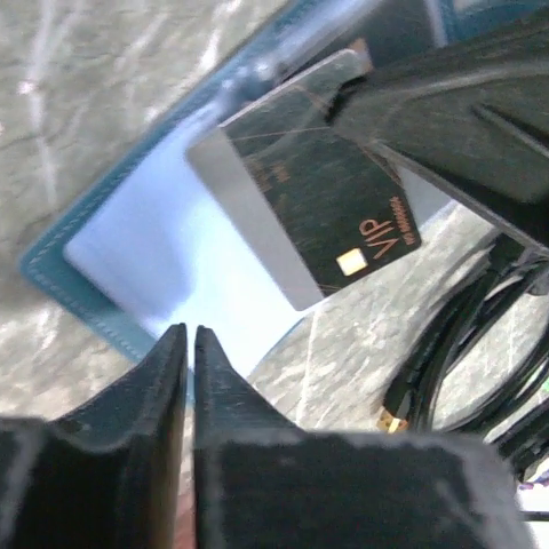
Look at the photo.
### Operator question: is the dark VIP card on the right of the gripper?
Yep.

